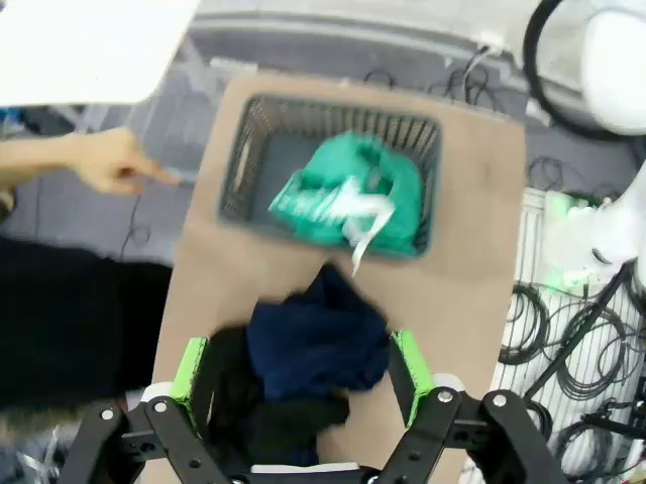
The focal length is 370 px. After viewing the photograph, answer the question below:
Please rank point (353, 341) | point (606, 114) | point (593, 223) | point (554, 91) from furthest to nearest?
point (554, 91) → point (593, 223) → point (353, 341) → point (606, 114)

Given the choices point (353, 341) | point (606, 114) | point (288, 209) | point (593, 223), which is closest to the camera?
point (606, 114)

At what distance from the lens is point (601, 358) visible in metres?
0.671

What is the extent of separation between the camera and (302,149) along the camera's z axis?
639mm

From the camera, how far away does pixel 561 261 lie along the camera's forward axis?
26.40 inches

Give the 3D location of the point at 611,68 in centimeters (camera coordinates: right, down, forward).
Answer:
(24.7, -15.2, 21.5)

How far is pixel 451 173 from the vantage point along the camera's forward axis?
0.618 metres

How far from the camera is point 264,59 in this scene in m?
1.685

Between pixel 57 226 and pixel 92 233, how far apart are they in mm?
295

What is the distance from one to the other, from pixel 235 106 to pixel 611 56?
0.629m

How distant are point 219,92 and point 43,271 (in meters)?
0.954

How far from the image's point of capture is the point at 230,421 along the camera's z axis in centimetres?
50.4

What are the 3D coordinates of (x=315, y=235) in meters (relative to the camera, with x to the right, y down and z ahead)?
(-0.010, -0.012, 0.487)

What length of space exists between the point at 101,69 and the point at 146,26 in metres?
0.157

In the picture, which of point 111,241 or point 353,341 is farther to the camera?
point 111,241

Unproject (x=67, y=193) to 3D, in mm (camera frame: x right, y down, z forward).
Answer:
(-1435, -288, 1684)

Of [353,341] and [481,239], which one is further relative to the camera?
[481,239]

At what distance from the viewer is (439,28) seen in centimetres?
151.2

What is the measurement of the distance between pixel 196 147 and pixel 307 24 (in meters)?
0.866

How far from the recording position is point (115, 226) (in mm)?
1625

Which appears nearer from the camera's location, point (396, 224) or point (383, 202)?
point (383, 202)

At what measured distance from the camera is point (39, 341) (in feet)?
1.433

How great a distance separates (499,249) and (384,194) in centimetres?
26.6
